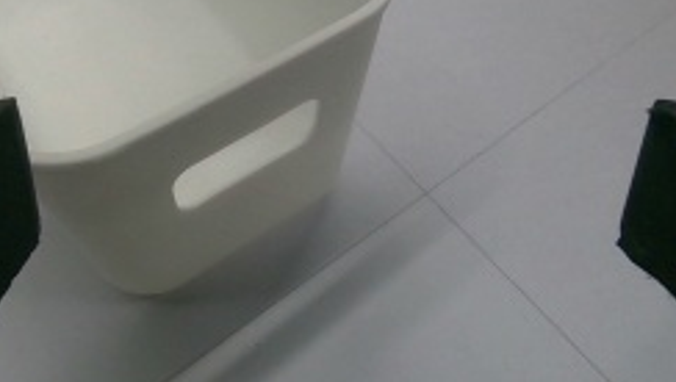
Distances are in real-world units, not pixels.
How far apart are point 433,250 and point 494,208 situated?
0.028m

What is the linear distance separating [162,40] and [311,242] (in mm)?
107

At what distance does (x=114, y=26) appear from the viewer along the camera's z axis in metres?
0.241

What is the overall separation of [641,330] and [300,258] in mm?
110

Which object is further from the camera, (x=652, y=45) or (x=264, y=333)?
(x=652, y=45)

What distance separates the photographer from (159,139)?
114mm

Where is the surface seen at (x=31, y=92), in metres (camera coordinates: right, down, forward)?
(-0.119, -0.038, 0.223)

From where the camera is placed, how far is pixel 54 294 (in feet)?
0.616

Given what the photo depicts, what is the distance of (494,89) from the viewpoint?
0.240 m

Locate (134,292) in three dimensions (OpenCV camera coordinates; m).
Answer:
(-0.062, 0.031, 0.180)

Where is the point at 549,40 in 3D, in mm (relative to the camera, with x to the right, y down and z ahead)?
(87, -63, 254)

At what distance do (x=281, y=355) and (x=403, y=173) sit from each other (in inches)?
3.06

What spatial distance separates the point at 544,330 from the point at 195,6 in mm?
180

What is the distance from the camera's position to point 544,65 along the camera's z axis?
248 millimetres

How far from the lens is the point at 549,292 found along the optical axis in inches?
7.91

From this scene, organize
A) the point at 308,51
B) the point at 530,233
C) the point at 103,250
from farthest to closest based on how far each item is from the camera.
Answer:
the point at 530,233 > the point at 103,250 > the point at 308,51

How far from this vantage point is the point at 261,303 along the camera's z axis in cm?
19.1

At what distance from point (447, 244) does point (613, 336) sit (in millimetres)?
57

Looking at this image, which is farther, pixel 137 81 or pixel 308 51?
pixel 137 81

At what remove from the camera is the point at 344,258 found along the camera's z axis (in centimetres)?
20.1

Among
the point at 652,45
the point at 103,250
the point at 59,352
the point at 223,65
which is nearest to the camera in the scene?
the point at 103,250

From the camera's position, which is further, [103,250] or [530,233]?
[530,233]

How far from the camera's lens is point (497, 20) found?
25.8 cm
